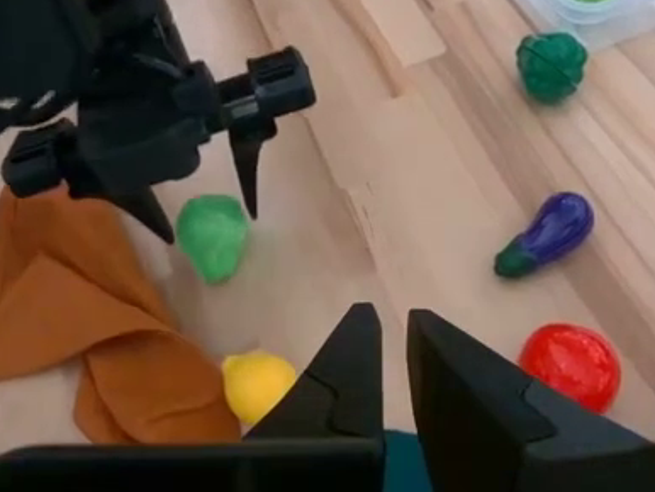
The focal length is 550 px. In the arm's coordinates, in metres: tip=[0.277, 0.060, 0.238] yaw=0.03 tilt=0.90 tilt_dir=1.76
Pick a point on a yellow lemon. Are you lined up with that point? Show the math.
Yellow lemon: at (258, 374)
Where the gripper would land if lowered vertically: (433, 479)
Gap right in the picture ≈ -0.094 m
Gap up in the picture ≈ 0.055 m
Picture right, in the arm's axes = (cos(yaw), sin(yaw)) = (cos(0.03), sin(0.03)) = (1.000, 0.030)
Picture up, in the arm's axes = (-sin(yaw), cos(yaw)) = (-0.030, 1.000)
Move = gap right × picture right + gap up × picture up = -0.094 × (1.000, 0.030) + 0.055 × (-0.030, 1.000) = (-0.096, 0.052) m
New position = tip + move = (0.277, 0.060) + (-0.096, 0.052) = (0.181, 0.112) m
Length of the move = √((-0.096)² + 0.052²) = 0.109 m
Lined up (within 0.02 m)? 0.109 ≥ 0.02, so no
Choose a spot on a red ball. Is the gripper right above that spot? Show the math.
Red ball: at (567, 357)
Where the gripper would land if lowered vertically: (433, 479)
Gap right in the picture ≈ 0.080 m
Gap up in the picture ≈ 0.057 m
Picture right, in the arm's axes = (cos(yaw), sin(yaw)) = (cos(0.03), sin(0.03)) = (1.000, 0.030)
Picture up, in the arm's axes = (-sin(yaw), cos(yaw)) = (-0.030, 1.000)
Move = gap right × picture right + gap up × picture up = 0.080 × (1.000, 0.030) + 0.057 × (-0.030, 1.000) = (0.078, 0.059) m
New position = tip + move = (0.277, 0.060) + (0.078, 0.059) = (0.355, 0.119) m
Length of the move = √(0.078² + 0.059²) = 0.098 m
Lined up (within 0.02 m)? 0.098 ≥ 0.02, so no
